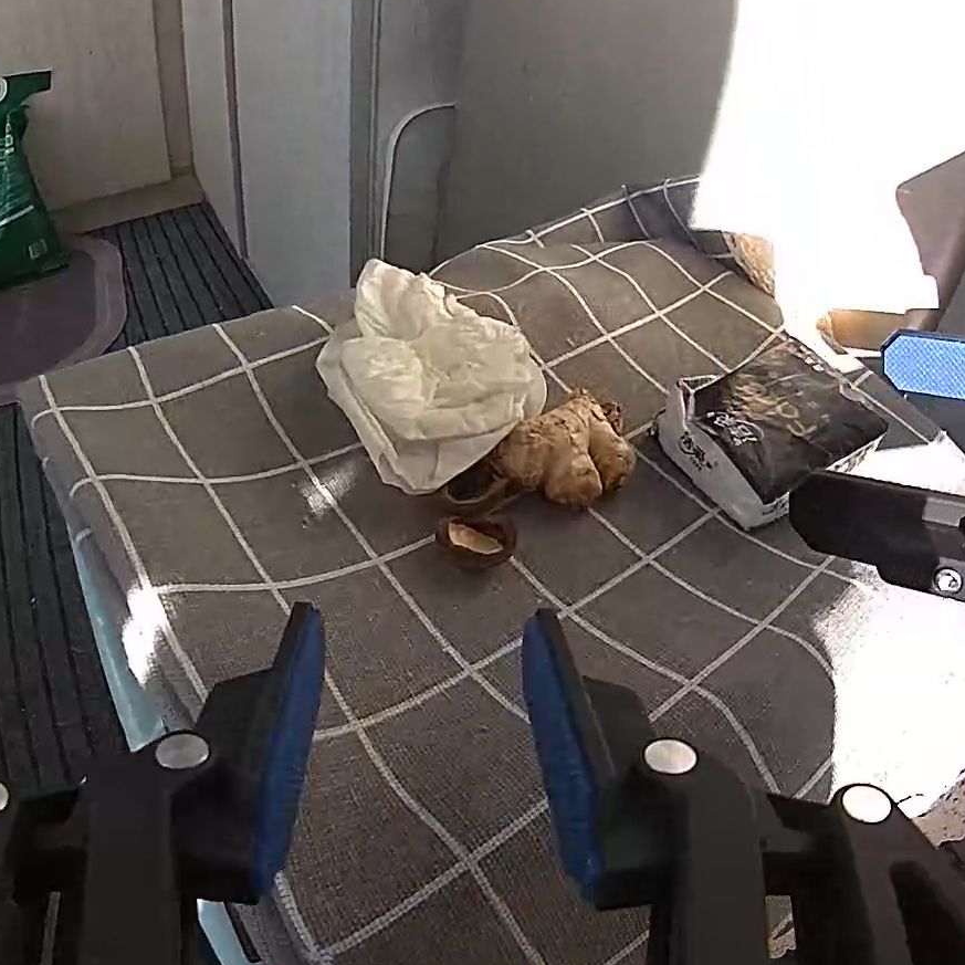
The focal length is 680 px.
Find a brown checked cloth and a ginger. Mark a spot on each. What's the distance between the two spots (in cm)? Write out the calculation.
Brown checked cloth: pixel (227, 495), depth ~ 18.0 cm
Ginger: pixel (570, 451), depth ~ 19.4 cm
Gap across the image ~ 9.7 cm
Depth gap = 19.4 - 18.0 = 1.4 cm
Total distance = sqrt(gap across the image**2 + depth gap**2) = sqrt(9.7**2 + 1.4**2) = 9.8 cm
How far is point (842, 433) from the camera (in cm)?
19.1
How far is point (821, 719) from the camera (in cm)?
13.4
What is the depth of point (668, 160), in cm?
32.7
